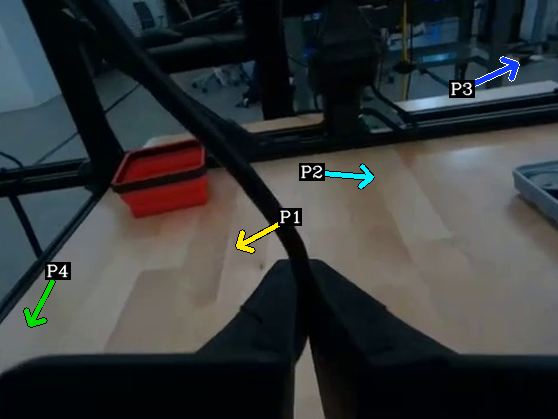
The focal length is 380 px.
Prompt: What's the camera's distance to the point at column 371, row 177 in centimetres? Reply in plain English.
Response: About 47.2 cm.

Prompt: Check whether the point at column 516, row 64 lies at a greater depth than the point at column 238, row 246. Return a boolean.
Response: True

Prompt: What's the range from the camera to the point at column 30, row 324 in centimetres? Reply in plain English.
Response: It's about 33.1 cm away.

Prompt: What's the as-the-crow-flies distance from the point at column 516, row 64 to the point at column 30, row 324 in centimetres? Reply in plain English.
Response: roughly 418.9 cm

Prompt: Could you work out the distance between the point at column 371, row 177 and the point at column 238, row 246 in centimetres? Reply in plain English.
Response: Somewhere around 19.4 cm.

